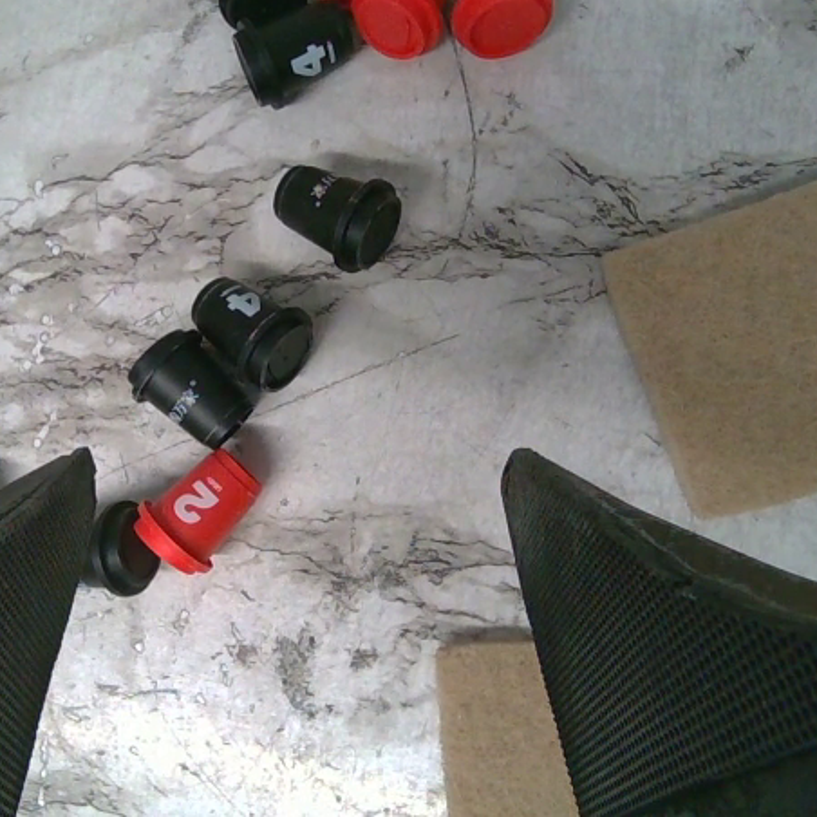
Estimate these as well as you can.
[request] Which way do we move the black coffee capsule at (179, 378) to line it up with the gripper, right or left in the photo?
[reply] right
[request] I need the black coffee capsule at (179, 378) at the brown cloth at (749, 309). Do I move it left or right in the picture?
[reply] right
